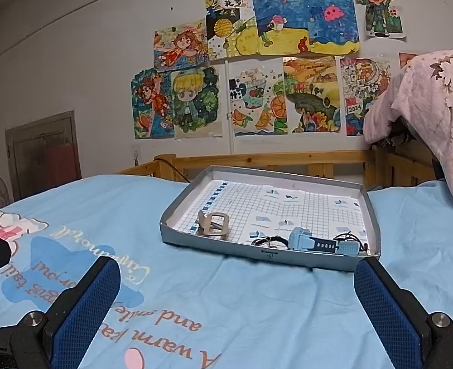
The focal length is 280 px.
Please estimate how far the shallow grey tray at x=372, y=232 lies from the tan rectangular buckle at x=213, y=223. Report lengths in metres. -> 0.269 metres
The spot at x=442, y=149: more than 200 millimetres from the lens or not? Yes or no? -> yes
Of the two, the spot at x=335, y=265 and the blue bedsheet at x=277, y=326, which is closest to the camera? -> the blue bedsheet at x=277, y=326
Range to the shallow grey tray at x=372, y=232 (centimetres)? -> 42.3 centimetres
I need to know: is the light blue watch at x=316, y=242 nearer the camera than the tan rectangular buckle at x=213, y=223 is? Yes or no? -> yes
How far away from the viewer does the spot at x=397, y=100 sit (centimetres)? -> 64.6 centimetres
